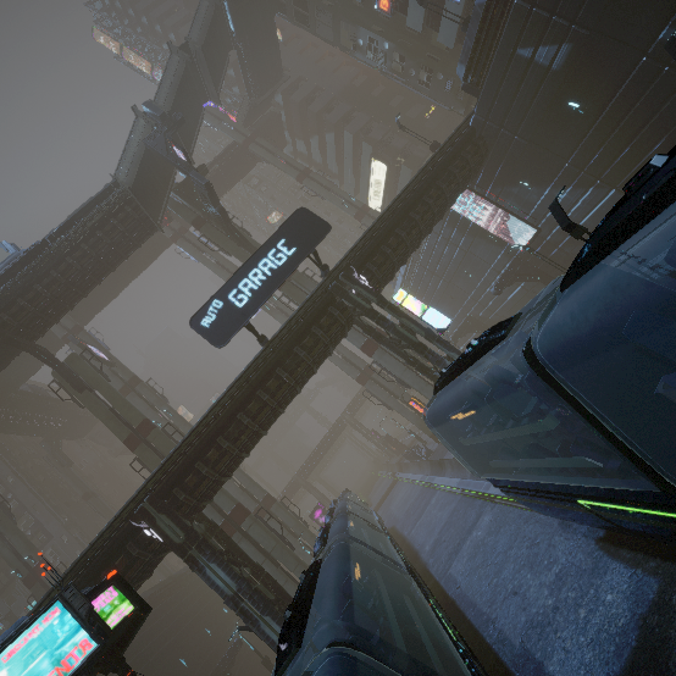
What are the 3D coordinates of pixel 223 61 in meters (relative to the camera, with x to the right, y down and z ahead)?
(-10.95, -26.66, 36.84)

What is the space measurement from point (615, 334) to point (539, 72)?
18915 millimetres

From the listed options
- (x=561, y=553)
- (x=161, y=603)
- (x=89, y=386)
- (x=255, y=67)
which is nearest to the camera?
(x=561, y=553)

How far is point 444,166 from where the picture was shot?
22210 mm

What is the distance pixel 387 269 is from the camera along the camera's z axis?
20930 millimetres

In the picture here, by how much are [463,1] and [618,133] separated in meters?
17.0

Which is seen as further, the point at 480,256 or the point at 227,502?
the point at 480,256

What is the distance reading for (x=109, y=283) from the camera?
4744cm

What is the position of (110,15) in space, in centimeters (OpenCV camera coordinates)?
(-3790, -5392, 6386)

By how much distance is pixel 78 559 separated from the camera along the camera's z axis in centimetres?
1559

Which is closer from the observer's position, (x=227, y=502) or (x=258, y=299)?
(x=258, y=299)

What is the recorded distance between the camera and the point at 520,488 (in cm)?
1091

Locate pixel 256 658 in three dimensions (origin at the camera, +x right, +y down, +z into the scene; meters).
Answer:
(-7.98, 31.62, 39.96)

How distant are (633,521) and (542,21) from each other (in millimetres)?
20081

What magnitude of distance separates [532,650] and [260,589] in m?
12.1

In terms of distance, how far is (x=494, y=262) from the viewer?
31.7 m

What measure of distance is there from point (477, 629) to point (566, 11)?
80.7 feet

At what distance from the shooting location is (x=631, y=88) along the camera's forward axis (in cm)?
1651

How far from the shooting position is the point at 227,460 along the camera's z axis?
18047mm

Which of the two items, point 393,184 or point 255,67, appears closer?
point 255,67

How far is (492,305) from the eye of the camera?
1450 inches

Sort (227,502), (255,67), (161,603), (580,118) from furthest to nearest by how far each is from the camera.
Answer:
(255,67), (161,603), (227,502), (580,118)

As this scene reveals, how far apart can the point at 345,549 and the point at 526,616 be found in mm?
5816
